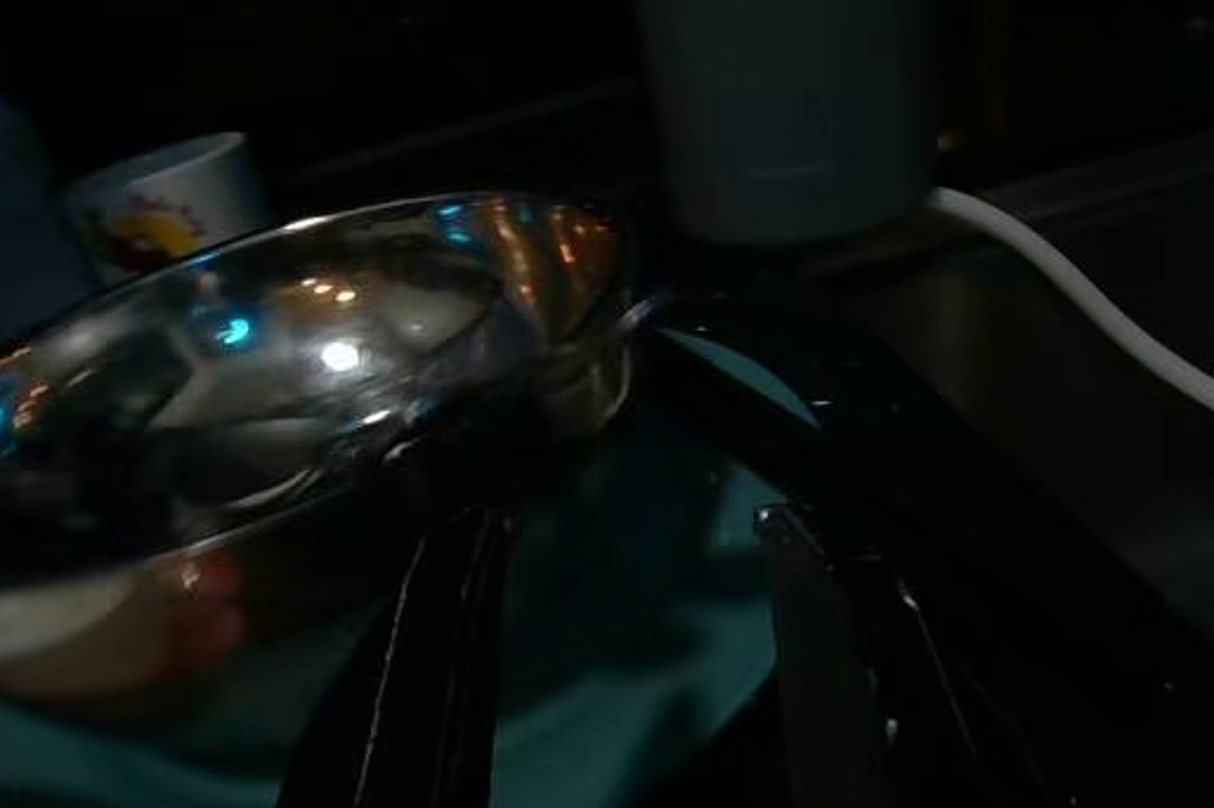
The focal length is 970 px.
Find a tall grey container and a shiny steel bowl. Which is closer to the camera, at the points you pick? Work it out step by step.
Tall grey container: pixel (787, 41), depth ≈ 36.8 cm
Shiny steel bowl: pixel (242, 374), depth ≈ 27.2 cm
Compare the depths: 27.2 < 36.8
Answer: shiny steel bowl
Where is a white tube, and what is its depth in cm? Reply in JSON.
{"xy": [1139, 343], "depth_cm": 43.3}
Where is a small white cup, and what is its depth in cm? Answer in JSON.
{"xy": [159, 194], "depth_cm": 43.2}
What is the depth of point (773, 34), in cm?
36.8
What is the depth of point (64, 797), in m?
0.20
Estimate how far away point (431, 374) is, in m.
0.27
